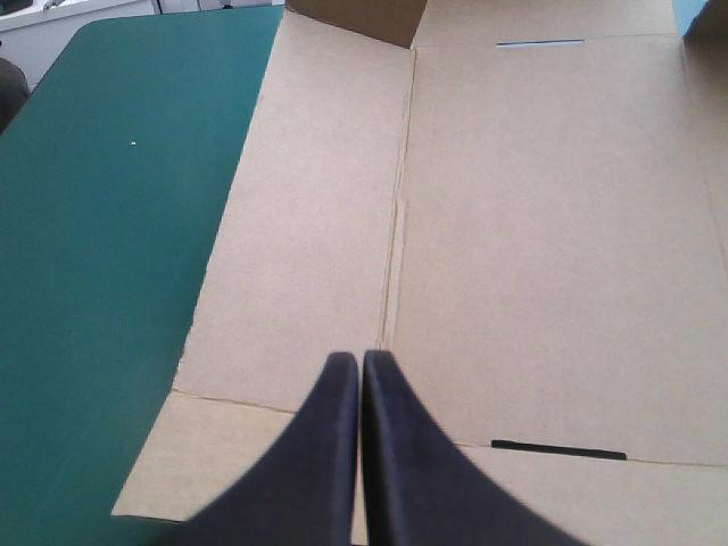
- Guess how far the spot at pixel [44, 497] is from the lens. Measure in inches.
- 10.5 in from the camera.
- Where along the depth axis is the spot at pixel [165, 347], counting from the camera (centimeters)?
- It's about 32.7 cm away.
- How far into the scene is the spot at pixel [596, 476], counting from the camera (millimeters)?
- That's 244 mm.
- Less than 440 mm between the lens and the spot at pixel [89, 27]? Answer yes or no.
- No
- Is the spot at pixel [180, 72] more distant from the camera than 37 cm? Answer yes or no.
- Yes
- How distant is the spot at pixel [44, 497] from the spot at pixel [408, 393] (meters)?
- About 0.248 m apart.
